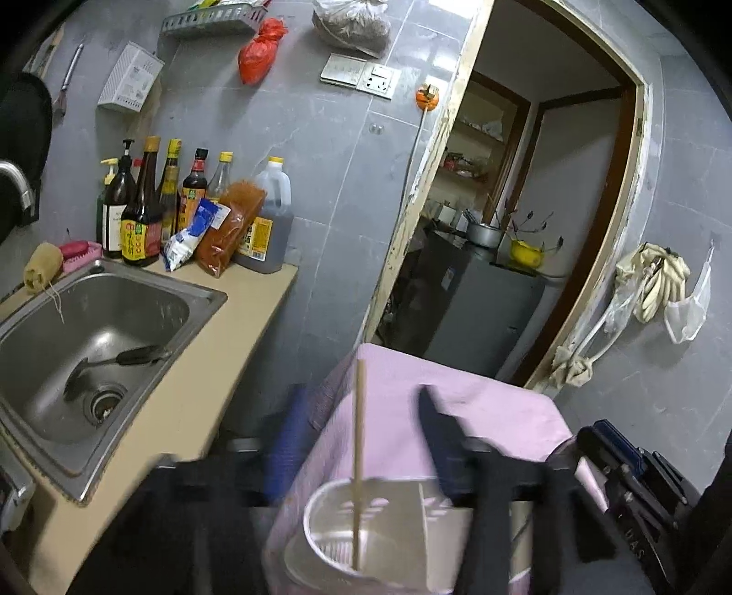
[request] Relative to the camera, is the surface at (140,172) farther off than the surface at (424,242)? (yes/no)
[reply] No.
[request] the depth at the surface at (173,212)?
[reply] ~50.0 cm.
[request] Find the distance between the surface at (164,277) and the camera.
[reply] ~44.1 cm.
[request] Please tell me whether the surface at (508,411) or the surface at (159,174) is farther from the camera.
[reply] The surface at (159,174).
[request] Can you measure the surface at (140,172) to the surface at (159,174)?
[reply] ~20.8 cm.
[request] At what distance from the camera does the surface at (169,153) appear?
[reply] ~46.5 cm.
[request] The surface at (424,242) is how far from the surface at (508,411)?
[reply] ~121.2 cm.
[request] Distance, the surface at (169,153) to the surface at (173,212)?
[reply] ~16.0 cm.
